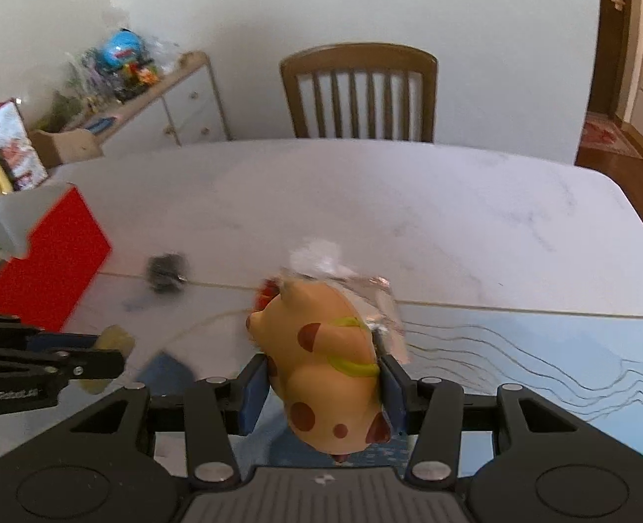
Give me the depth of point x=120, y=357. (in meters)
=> The depth is 0.203 m.
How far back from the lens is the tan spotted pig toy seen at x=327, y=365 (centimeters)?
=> About 11.9 cm.
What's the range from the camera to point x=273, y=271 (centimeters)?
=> About 35.8 cm from the camera.
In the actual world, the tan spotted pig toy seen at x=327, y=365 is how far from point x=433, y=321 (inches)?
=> ~7.7 in
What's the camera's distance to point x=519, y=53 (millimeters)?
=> Depth: 856 mm.
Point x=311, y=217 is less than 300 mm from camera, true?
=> No.
